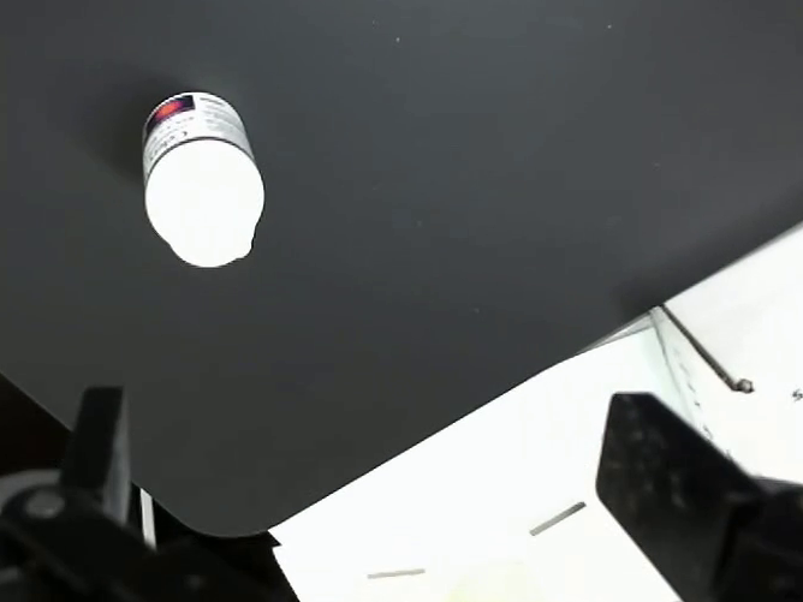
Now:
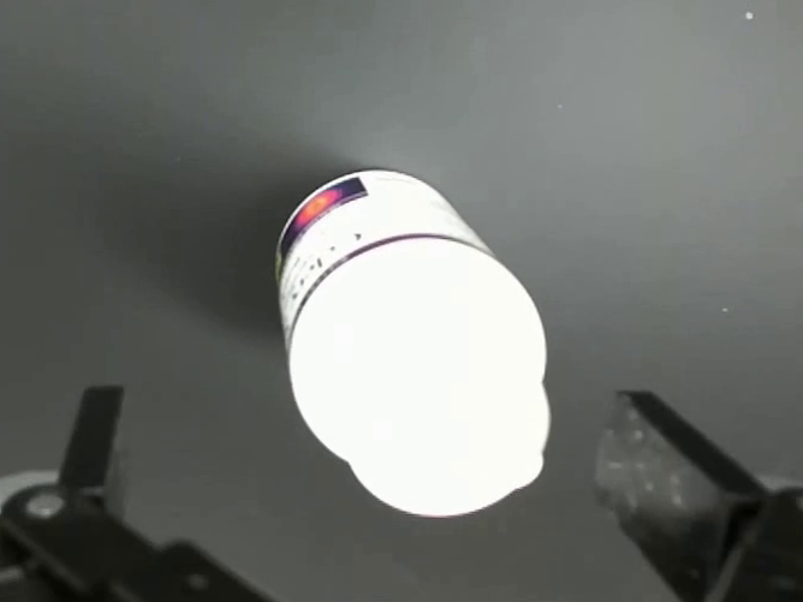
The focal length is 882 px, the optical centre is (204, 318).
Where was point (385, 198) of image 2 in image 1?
[202, 112]
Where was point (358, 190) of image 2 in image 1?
[190, 104]
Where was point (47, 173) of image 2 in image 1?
[19, 68]
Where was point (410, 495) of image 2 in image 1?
[192, 256]
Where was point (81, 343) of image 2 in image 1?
[25, 167]
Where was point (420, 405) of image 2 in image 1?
[202, 218]
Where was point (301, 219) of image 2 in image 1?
[158, 114]
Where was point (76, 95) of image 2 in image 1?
[42, 28]
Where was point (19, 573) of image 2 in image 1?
on the gripper
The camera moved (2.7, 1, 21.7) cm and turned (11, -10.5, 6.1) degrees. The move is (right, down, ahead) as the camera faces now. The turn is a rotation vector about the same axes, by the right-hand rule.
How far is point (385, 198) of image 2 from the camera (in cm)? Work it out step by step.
Same point in image 1: (202, 112)
Lens distortion: small
With the camera's turn undone = (202, 112) rotated by (-11, 10.5, -6.1) degrees = (351, 276)
Parallax in y = 276 - 198 = 78 px
Pixels from centre = 276 - 318 = -42 px
Depth = (focal length · move down - pixels from centre · move ahead) / parallax = (882 · 1 - (-42) · 21.7) / 78 = (882 - (-911.4)) / 78 = 1793.4 / 78 = 23.0 cm
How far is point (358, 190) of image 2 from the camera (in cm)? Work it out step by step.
Same point in image 1: (190, 104)
Lens distortion: small
With the camera's turn undone = (190, 104) rotated by (-11, 10.5, -6.1) degrees = (338, 270)
Parallax in y = 270 - 190 = 80 px
Pixels from centre = 270 - 318 = -48 px
Depth = (focal length · move down - pixels from centre · move ahead) / parallax = (882 · 1 - (-48) · 21.7) / 80 = (882 - (-1041.6)) / 80 = 1923.6 / 80 = 24.0 cm
